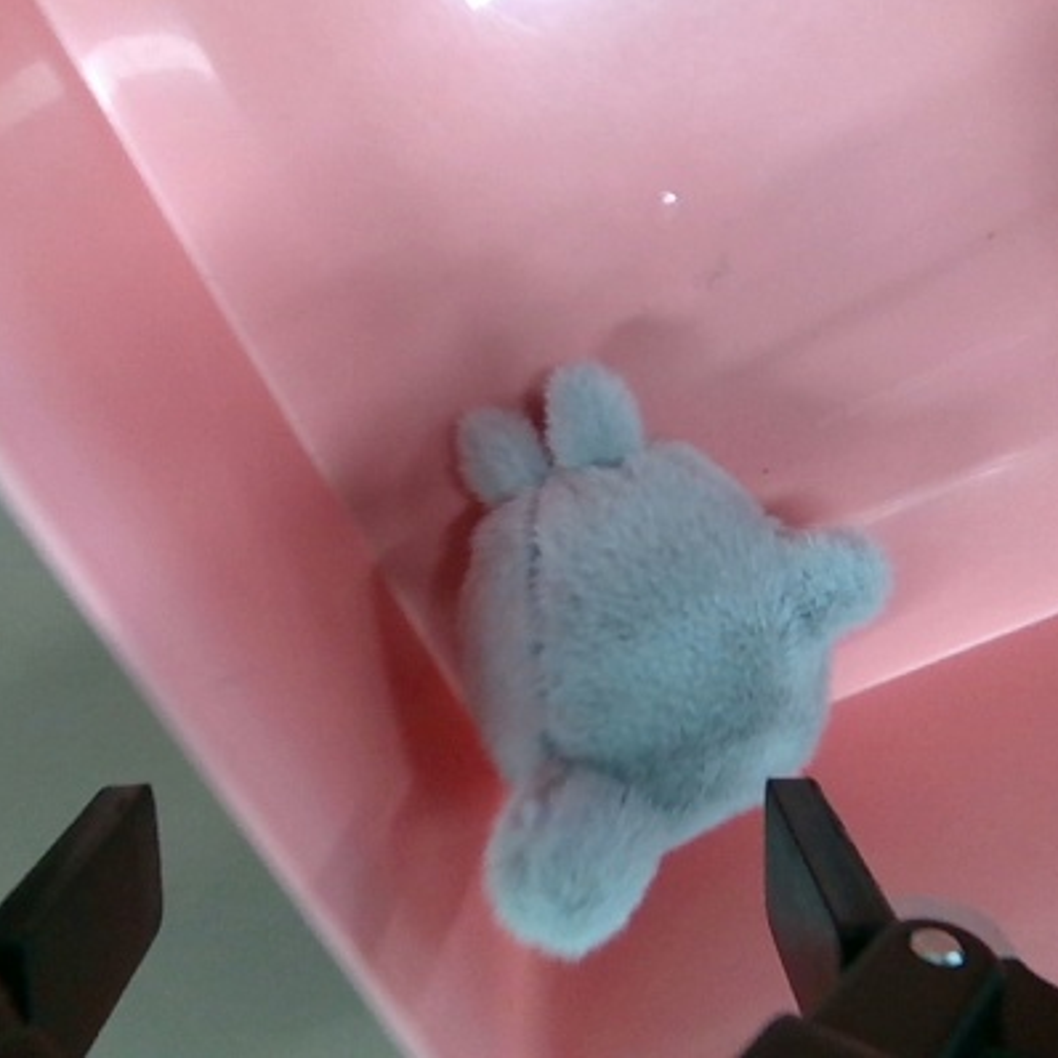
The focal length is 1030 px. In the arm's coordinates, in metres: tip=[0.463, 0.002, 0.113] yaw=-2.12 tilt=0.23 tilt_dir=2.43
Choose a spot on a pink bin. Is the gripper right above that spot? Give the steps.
Pink bin: at (208, 447)
Where the gripper would land: (492, 559)
Gap right in the image ~ -0.063 m
Gap up in the image ~ 0.030 m
Image right, in the arm's axes = (cos(yaw), sin(yaw)) = (cos(-2.12), sin(-2.12)) = (-0.522, -0.853)
Image up, in the arm's axes = (-sin(yaw), cos(yaw)) = (0.853, -0.522)
Move = gap right * image right + gap up * image up = -0.063 * (-0.522, -0.853) + 0.030 * (0.853, -0.522) = (0.058, 0.038) m
New position = tip + move = (0.463, 0.002) + (0.058, 0.038) = (0.521, 0.040) m
Length of the move = sqrt(0.058**2 + 0.038**2) = 0.069 m
Lined up (within 0.02 m)? 0.069 >= 0.02, so no
